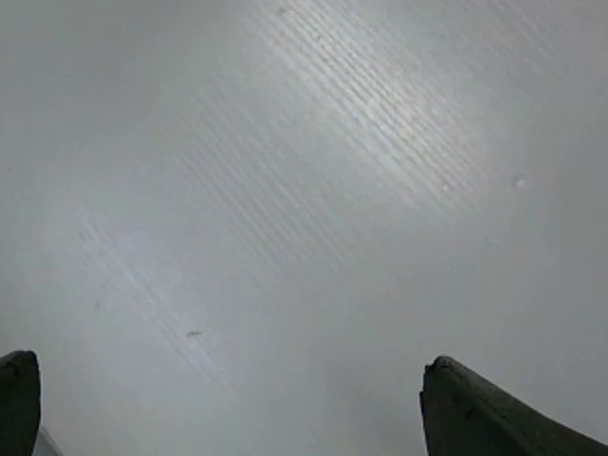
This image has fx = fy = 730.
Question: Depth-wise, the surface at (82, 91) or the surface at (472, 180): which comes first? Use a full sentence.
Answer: Of the surface at (472, 180) and the surface at (82, 91), the one nearer the lens is the surface at (472, 180).

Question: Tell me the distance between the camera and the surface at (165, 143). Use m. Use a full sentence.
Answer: Along the camera's viewing axis, the surface at (165, 143) is 0.380 metres out.

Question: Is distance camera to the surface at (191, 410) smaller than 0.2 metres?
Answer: No

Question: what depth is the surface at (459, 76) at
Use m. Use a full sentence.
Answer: Seen from the camera, the surface at (459, 76) lies at a depth of 0.342 metres.

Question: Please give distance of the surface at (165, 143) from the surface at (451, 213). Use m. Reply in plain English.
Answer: Straight-line distance, the surface at (165, 143) to the surface at (451, 213): 0.150 metres.

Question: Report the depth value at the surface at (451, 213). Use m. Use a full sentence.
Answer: From the viewpoint of this photo, the surface at (451, 213) is 0.342 metres away.

